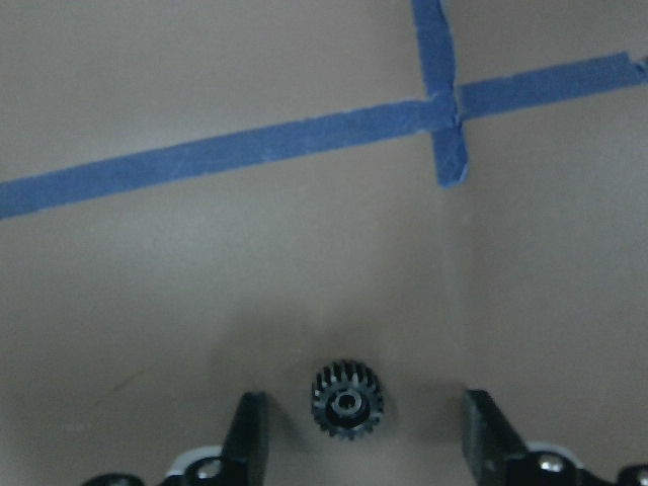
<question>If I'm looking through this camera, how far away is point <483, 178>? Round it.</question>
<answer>14 cm</answer>
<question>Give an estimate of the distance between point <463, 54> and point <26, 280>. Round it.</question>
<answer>15 cm</answer>
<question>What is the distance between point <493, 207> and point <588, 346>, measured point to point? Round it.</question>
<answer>6 cm</answer>
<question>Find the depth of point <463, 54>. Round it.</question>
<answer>13 cm</answer>
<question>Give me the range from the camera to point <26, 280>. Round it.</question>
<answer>14 cm</answer>
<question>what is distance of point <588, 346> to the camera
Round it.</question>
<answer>15 cm</answer>
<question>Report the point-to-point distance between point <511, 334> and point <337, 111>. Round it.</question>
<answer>9 cm</answer>
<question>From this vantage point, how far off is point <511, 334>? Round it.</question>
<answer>15 cm</answer>
